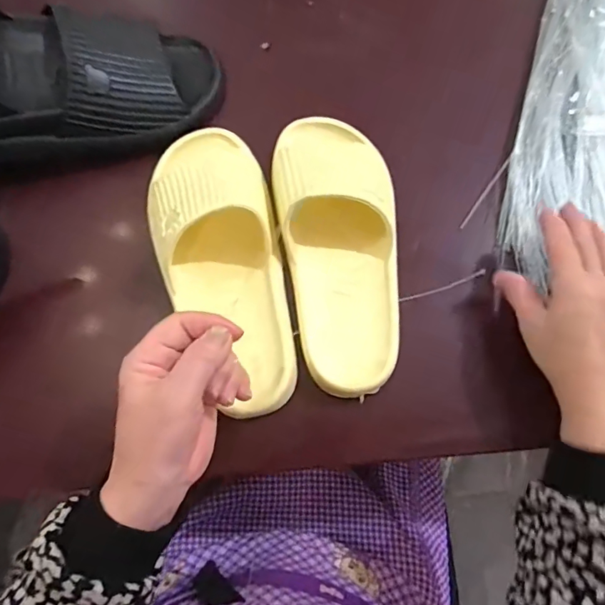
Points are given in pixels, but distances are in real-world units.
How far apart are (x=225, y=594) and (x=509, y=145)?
479 mm

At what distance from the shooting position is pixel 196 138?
0.451 meters

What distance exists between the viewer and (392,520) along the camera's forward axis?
1.841ft

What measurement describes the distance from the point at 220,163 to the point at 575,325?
306mm

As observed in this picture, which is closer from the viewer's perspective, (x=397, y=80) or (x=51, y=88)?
(x=51, y=88)

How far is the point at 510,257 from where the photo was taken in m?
0.430

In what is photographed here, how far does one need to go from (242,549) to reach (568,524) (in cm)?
31.5

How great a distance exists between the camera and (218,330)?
0.309 metres

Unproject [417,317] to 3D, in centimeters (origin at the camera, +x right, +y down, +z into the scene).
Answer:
(10.2, 1.3, 42.9)

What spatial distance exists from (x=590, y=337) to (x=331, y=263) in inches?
8.04

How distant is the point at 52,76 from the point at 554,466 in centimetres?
53.6

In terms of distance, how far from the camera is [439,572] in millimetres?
539

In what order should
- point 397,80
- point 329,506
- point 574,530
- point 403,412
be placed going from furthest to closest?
1. point 329,506
2. point 397,80
3. point 403,412
4. point 574,530

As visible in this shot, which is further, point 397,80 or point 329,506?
point 329,506

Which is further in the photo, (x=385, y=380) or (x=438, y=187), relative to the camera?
(x=438, y=187)

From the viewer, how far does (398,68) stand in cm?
51.6

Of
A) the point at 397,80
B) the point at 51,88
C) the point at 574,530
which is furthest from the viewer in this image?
the point at 397,80

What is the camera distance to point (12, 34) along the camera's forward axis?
43.1 centimetres

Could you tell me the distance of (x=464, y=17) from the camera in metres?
0.525

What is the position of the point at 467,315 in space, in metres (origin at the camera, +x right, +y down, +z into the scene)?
(0.146, 0.012, 0.425)

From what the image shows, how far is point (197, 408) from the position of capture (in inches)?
11.78

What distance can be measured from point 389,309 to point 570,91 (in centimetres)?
28.4

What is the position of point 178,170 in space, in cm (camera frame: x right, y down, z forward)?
(-10.4, -11.1, 42.5)
